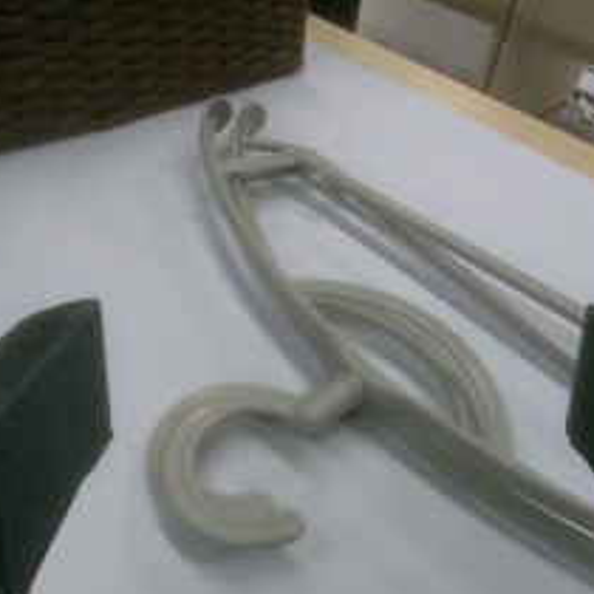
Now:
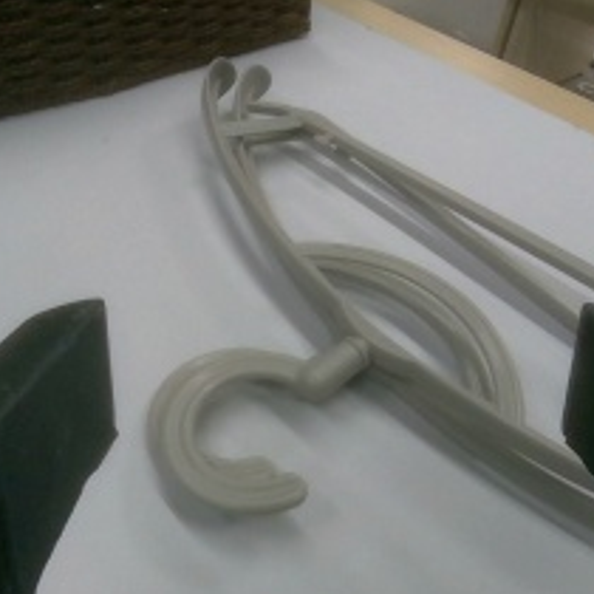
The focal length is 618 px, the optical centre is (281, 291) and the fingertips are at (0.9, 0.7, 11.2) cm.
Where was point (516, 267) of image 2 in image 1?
[505, 304]
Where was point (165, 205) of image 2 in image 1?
[163, 240]
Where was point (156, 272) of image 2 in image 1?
[155, 307]
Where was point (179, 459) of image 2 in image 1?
[179, 493]
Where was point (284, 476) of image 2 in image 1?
[281, 511]
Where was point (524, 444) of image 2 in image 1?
[514, 479]
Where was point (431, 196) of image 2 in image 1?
[422, 233]
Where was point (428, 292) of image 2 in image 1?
[421, 329]
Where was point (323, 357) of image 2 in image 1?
[319, 393]
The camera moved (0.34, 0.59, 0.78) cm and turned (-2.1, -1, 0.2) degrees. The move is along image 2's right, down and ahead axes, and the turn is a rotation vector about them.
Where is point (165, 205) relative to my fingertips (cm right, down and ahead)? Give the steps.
Same point in image 1: (163, 240)
Lens distortion: small
Corrected for the turn = (163, 240) rotated by (2.1, 1, -0.2) degrees = (174, 218)
Shift in y = 218 − 205 = 13 px
Pixels from centre = 218 − 291 = -73 px
Depth = (focal length × move down − pixels from centre × move ahead) / shift = (618 × 0.59 − (-73) × 0.78) / 13 = (364.62 − (-56.94)) / 13 = 421.56 / 13 = 32.4 cm
Right of the camera = (x − centre x) × depth / focal length = (165 − 281) × 32.4 / 618 = -6.1 cm
Down from the camera = (y − centre y) × depth / focal length = (205 − 291) × 32.4 / 618 = -4.5 cm
Offset = (right, down, depth) − fingertips = (-6.1, -4.5, 32.4) − (0.9, 0.7, 11.2) = (-7.0, -5.2, 21.2) cm
Between the fingers? no
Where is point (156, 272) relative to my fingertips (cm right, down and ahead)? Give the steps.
Same point in image 1: (155, 307)
Lens distortion: small
Corrected for the turn = (155, 307) rotated by (2.1, 1, -0.2) degrees = (166, 285)
Shift in y = 285 − 272 = 13 px
Pixels from centre = 285 − 291 = -6 px
Depth = (focal length × move down − pixels from centre × move ahead) / shift = (618 × 0.59 − (-6) × 0.78) / 13 = (364.62 − (-4.68)) / 13 = 369.3 / 13 = 28.4 cm
Right of the camera = (x − centre x) × depth / focal length = (156 − 281) × 28.4 / 618 = -5.7 cm
Down from the camera = (y − centre y) × depth / focal length = (272 − 291) × 28.4 / 618 = -0.9 cm
Offset = (right, down, depth) − fingertips = (-5.7, -0.9, 28.4) − (0.9, 0.7, 11.2) = (-6.6, -1.6, 17.2) cm
Between the fingers? no
